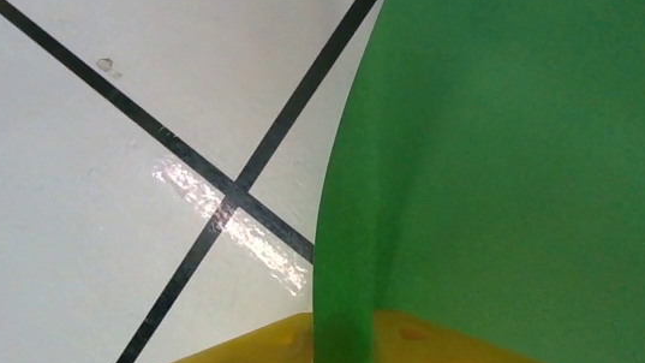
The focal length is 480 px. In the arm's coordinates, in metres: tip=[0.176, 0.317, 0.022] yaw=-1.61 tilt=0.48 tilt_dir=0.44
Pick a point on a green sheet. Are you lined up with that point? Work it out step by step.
Green sheet: pixel (520, 198)
Spot straight below the gripper: (353, 321)
Error right in the picture: about 0.034 m
Error up in the picture: about 0.026 m
Picture right, in the arm's axes = (cos(yaw), sin(yaw)) = (cos(-1.61), sin(-1.61)) = (-0.039, -0.999)
Picture up, in the arm's axes = (-sin(yaw), cos(yaw)) = (0.999, -0.039)
Move = error right * picture right + error up * picture up = 0.034 * (-0.039, -0.999) + 0.026 * (0.999, -0.039) = (0.025, -0.035) m
Goal = tip + move = (0.176, 0.317) + (0.025, -0.035) = (0.201, 0.282) m
Distance to move = sqrt(0.025^2 + (-0.035)^2) = 0.043 m
Lined up (within 0.02 m)? 0.043 >= 0.02, so no
